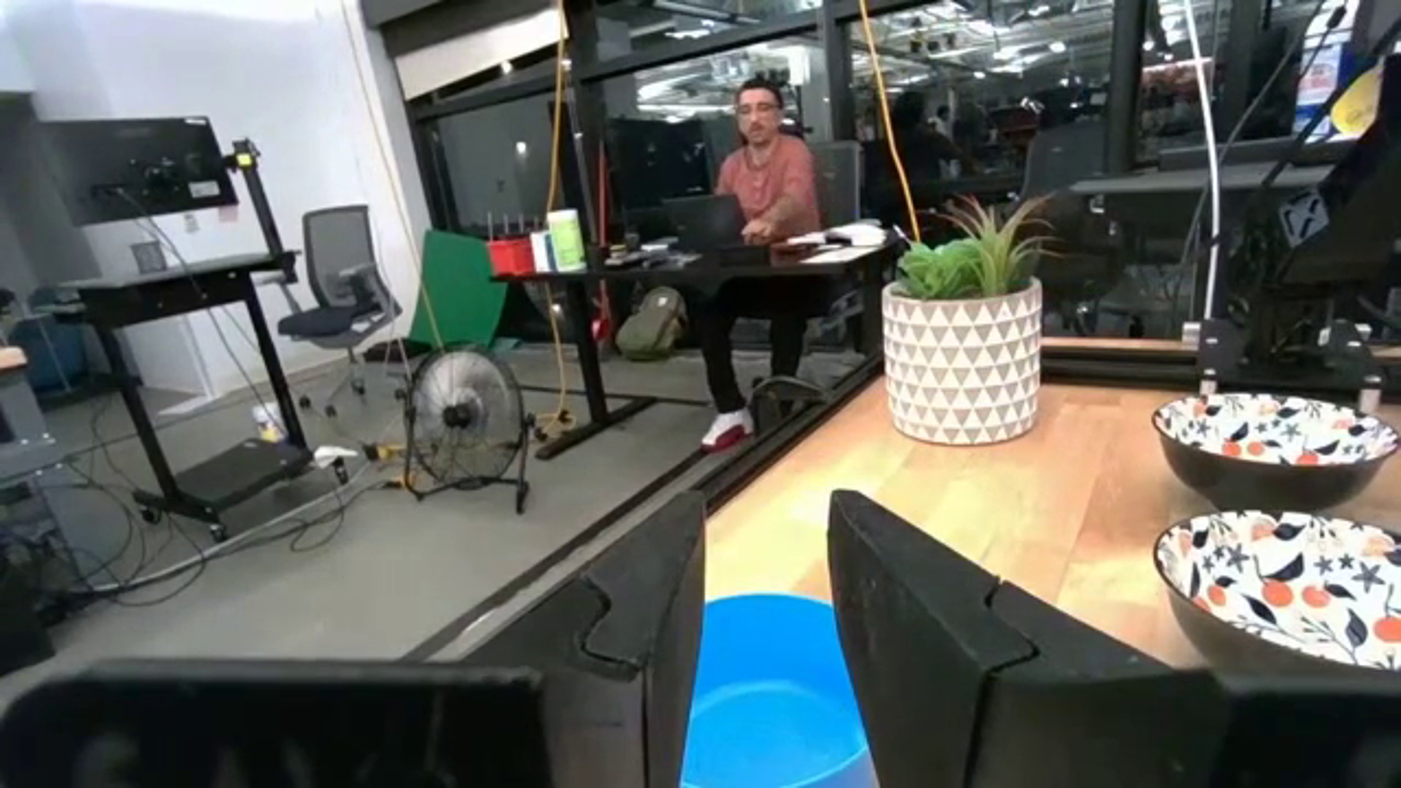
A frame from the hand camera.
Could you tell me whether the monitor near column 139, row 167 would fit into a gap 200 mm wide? No.
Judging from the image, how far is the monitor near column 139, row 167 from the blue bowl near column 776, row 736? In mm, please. 3273
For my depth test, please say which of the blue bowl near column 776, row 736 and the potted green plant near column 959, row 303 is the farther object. potted green plant
